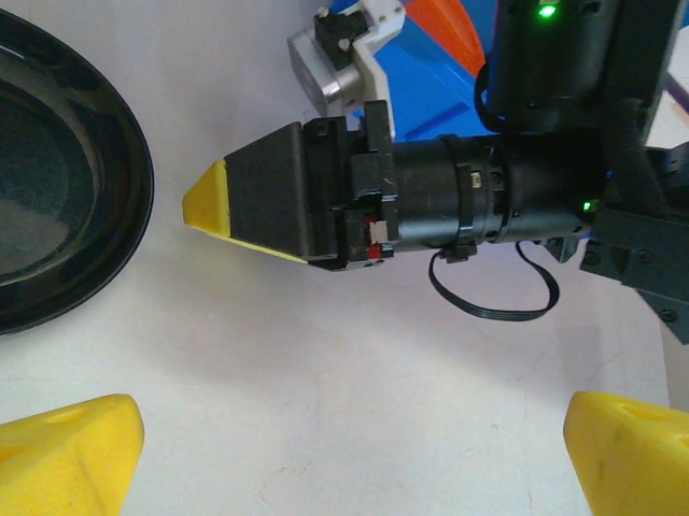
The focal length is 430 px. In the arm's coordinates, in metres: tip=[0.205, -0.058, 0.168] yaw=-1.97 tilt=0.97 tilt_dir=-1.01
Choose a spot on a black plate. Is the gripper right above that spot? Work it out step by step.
Black plate: at (48, 205)
Where the gripper would land: (149, 399)
Offset right in the picture ≈ -0.056 m
Offset up in the picture ≈ 0.085 m
Picture right, in the arm's axes = (cos(yaw), sin(yaw)) = (cos(-1.97), sin(-1.97)) = (-0.389, -0.921)
Picture up, in the arm's axes = (-sin(yaw), cos(yaw)) = (0.921, -0.389)
Move = offset right × picture right + offset up × picture up = -0.056 × (-0.389, -0.921) + 0.085 × (0.921, -0.389) = (0.100, 0.019) m
Goal = tip + move = (0.205, -0.058) + (0.100, 0.019) = (0.305, -0.039) m
Distance to move = √(0.100² + 0.019²) = 0.102 m
Lined up (within 0.02 m)? 0.102 ≥ 0.02, so no
